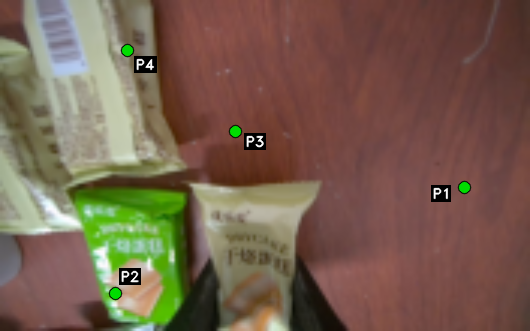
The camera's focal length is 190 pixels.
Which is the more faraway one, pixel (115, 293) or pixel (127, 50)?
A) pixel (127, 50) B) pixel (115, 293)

B

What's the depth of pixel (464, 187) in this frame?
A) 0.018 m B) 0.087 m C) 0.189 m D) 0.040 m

B

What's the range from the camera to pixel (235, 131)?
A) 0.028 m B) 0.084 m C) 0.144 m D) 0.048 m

B

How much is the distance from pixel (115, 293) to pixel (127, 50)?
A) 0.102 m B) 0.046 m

A

